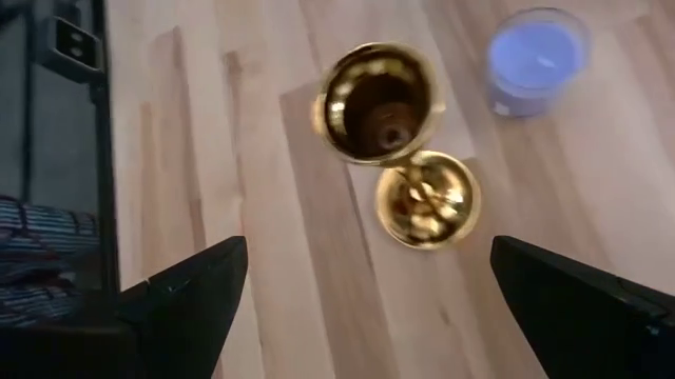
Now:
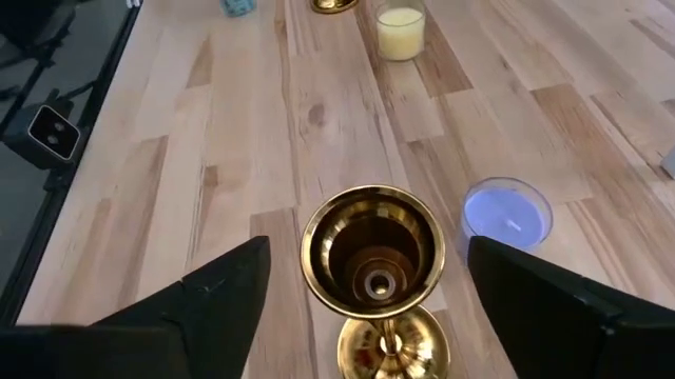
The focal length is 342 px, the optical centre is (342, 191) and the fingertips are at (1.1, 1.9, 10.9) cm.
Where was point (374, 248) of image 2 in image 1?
[384, 105]
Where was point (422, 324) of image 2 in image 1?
[451, 173]
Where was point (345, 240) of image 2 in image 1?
[357, 103]
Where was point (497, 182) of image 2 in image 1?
[528, 16]
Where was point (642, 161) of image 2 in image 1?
out of view
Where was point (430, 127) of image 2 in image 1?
out of view
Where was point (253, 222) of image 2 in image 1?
[283, 103]
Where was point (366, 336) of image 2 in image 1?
[400, 188]
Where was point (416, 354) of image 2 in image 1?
[444, 198]
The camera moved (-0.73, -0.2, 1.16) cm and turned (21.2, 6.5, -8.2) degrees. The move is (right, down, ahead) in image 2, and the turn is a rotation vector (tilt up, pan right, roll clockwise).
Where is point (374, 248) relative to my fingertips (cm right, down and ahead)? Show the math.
Match in image 1: (384, 105)
Lens distortion: small
With the camera's turn undone = (384, 105) rotated by (-21.2, -6.5, 8.2) degrees = (347, 237)
Parallax in x = 347 - 374 = -27 px
Pixels from centre = 347 - 342 = 5 px
Depth = (focal length * move right - pixels from centre * move ahead) / parallax = (342 * (-0.73) - 5 * 1.16) / (-27) = (-249.66 - 5.8) / (-27) = -255.46 / (-27) = 9.5 cm
Right of the camera = (x - centre x) * depth / focal length = (374 - 342) * 9.5 / 342 = 0.9 cm
Down from the camera = (y - centre y) * depth / focal length = (248 - 191) * 9.5 / 342 = 1.6 cm
Offset = (right, down, depth) - fingertips = (0.9, 1.6, 9.5) - (1.1, 1.9, 10.9) = (-0.2, -0.3, -1.4) cm
Would the fingertips close on that exact spot? yes
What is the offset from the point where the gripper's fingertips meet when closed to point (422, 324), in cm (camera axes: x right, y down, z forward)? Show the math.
Match in image 1: (451, 173)
Lens distortion: small
With the camera's turn undone = (451, 173) rotated by (-21.2, -6.5, 8.2) degrees = (406, 316)
Parallax in x = 406 - 422 = -16 px
Pixels from centre = 406 - 342 = 64 px
Depth = (focal length * move right - pixels from centre * move ahead) / parallax = (342 * (-0.73) - 64 * 1.16) / (-16) = (-249.66 - 74.24) / (-16) = -323.9 / (-16) = 20.2 cm
Right of the camera = (x - centre x) * depth / focal length = (422 - 342) * 20.2 / 342 = 4.7 cm
Down from the camera = (y - centre y) * depth / focal length = (324 - 191) * 20.2 / 342 = 7.9 cm
Offset = (right, down, depth) - fingertips = (4.7, 7.9, 20.2) - (1.1, 1.9, 10.9) = (3.6, 6.0, 9.3) cm
Would the fingertips close on that exact spot? no
